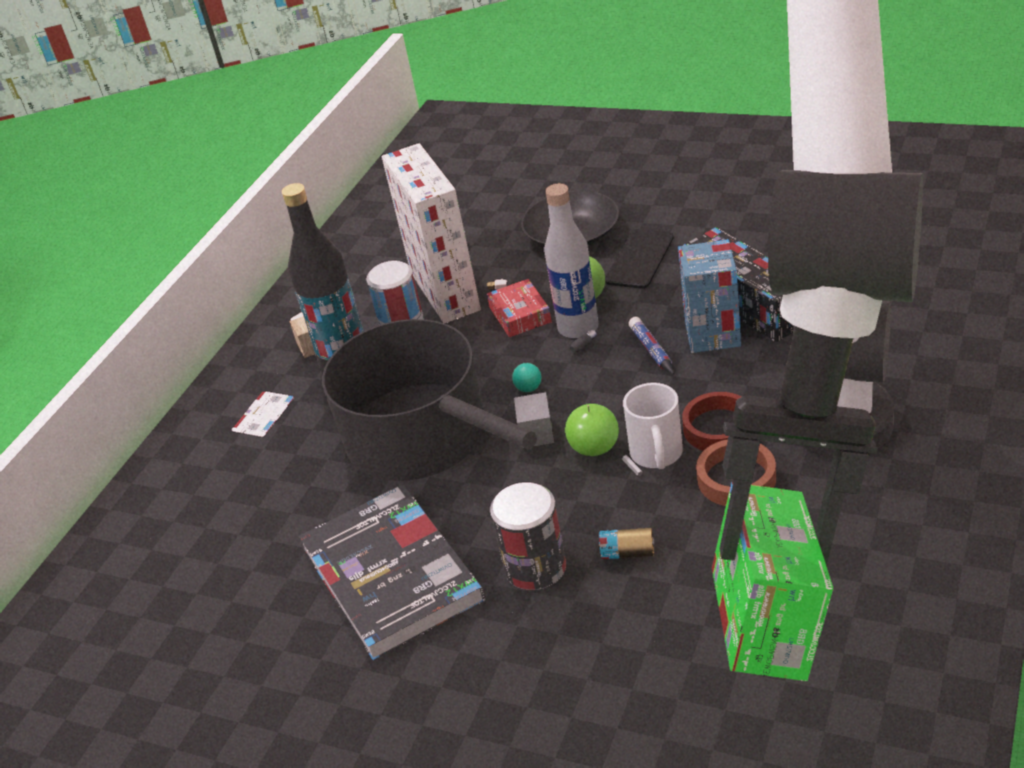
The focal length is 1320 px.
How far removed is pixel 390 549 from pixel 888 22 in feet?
9.759

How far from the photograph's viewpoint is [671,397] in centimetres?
165.7

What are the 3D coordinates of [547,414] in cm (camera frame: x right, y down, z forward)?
(4.6, 4.0, 171.0)

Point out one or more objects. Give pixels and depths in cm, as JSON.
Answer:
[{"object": "battery", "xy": [626, 543], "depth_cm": 153.7}, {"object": "bottle", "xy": [319, 280], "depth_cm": 179.4}]

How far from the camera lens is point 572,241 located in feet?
5.921

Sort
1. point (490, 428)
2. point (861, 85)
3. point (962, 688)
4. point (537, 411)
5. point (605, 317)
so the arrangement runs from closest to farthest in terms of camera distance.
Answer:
point (861, 85) → point (962, 688) → point (490, 428) → point (537, 411) → point (605, 317)

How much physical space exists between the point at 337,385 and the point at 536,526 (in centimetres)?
43.1

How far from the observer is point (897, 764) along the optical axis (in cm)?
129.5

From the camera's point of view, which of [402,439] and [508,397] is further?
[508,397]

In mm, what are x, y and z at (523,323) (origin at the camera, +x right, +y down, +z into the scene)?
(17, -88, 1918)

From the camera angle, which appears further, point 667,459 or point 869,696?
point 667,459

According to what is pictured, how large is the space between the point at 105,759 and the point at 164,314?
703 millimetres

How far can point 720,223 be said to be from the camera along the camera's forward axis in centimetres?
206.4

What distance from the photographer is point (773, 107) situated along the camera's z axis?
12.058ft

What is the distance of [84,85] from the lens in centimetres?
439.5

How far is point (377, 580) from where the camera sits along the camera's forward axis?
156.0cm

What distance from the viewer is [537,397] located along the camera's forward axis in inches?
68.47

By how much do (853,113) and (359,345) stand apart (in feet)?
3.028
